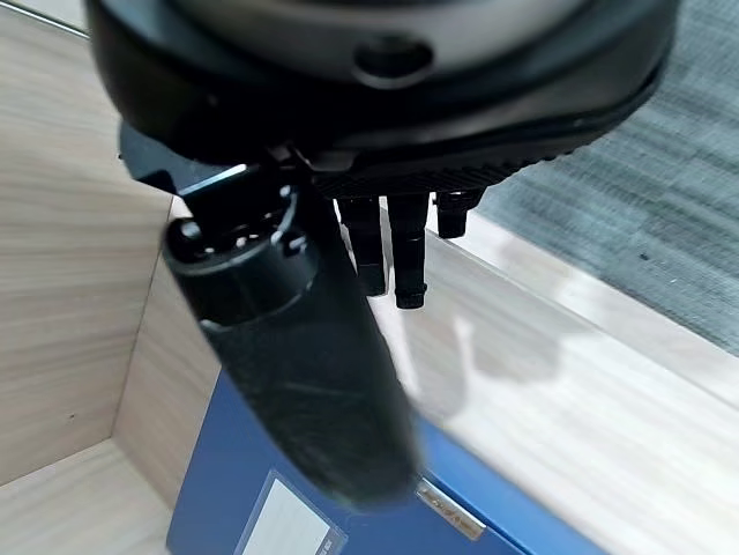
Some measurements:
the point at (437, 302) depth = 0.197 m
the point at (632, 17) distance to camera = 0.042 m
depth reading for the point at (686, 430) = 0.153 m
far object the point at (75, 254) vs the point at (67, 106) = the point at (75, 254)
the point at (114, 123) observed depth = 0.235 m
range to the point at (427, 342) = 0.202 m
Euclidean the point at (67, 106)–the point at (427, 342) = 0.255 m
